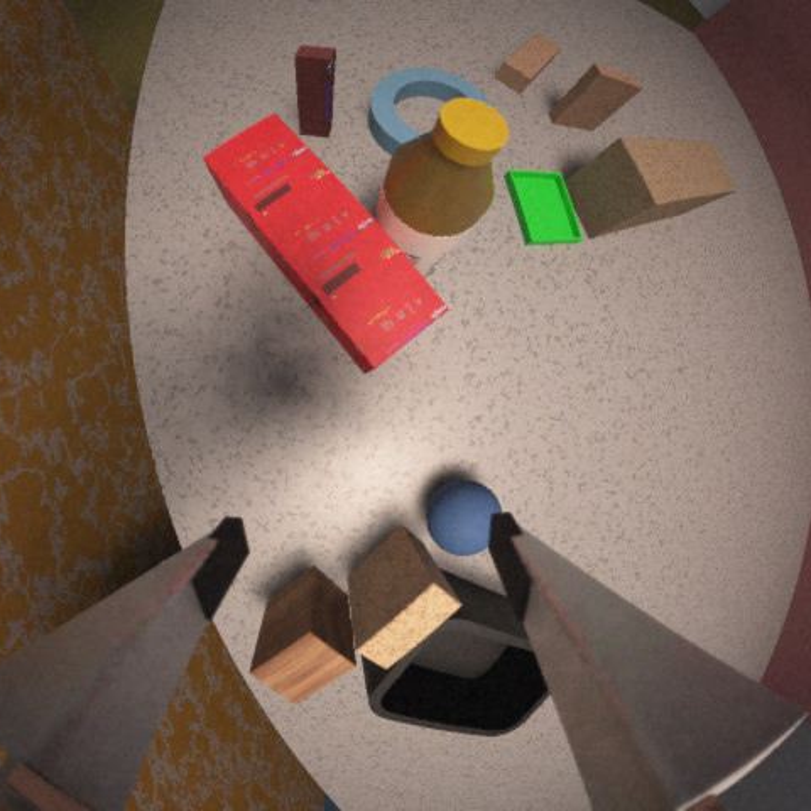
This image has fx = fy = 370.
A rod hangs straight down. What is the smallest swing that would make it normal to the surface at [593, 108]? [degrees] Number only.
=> 90
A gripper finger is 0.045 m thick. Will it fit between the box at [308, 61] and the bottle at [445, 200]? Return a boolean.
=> true
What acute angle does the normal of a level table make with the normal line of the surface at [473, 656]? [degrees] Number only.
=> 0
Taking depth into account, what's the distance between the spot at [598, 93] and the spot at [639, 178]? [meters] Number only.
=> 0.124
